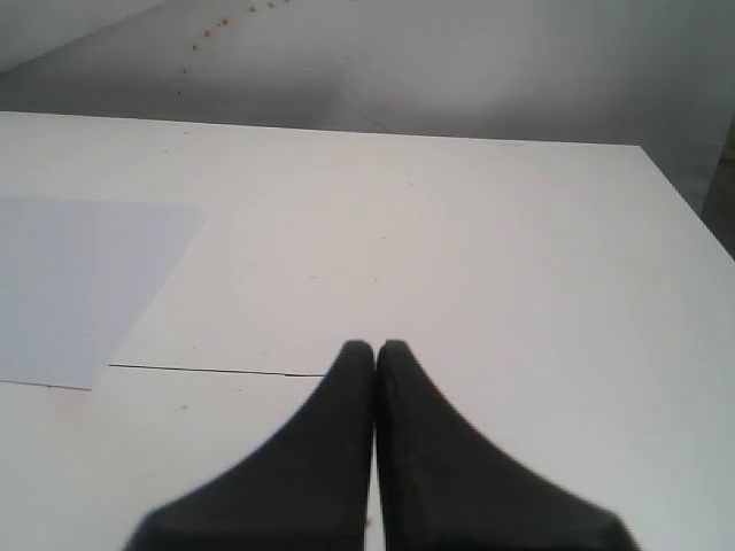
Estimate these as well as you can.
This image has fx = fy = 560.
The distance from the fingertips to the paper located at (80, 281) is thirty-seven centimetres.
